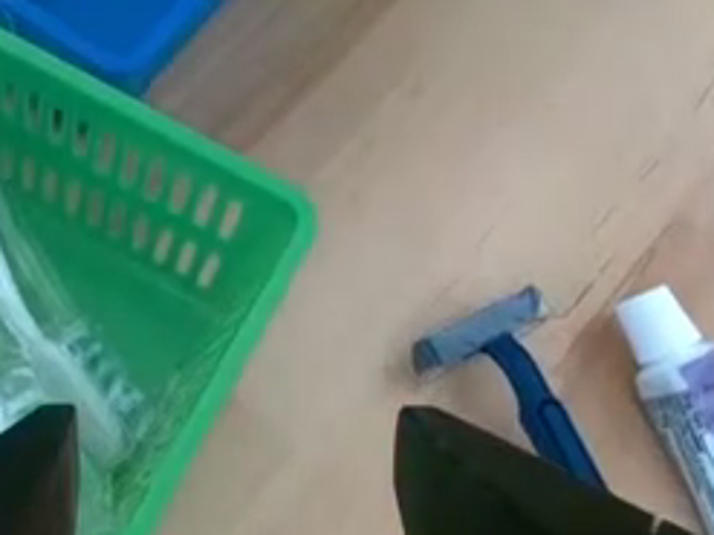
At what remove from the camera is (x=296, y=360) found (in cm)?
26.1

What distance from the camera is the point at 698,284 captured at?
30.8 centimetres

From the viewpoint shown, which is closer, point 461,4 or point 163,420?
point 163,420

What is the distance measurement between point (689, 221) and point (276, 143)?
0.429 ft

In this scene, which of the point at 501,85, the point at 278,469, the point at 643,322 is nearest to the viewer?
the point at 278,469

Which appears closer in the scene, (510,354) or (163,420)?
(163,420)

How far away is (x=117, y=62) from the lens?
0.216 m

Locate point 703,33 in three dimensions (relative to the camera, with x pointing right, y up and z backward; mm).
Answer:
(114, 79, -351)

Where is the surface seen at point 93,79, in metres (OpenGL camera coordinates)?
(-0.061, 0.044, -0.211)

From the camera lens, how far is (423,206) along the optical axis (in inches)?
11.50

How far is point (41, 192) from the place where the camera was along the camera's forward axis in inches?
9.72

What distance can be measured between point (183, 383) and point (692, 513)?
0.479 feet

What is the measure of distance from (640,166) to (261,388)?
145 mm

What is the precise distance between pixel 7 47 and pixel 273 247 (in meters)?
0.078

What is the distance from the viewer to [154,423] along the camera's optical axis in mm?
225

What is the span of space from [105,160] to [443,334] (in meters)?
0.101

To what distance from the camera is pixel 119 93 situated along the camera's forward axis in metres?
0.212

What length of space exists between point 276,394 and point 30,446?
168 millimetres

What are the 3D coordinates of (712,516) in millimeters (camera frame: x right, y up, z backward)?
(91, -66, -270)

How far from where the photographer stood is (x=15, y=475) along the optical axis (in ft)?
0.265

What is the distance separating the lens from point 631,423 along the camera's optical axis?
282 millimetres

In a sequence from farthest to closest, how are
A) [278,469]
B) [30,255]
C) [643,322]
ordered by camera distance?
[643,322] > [278,469] > [30,255]
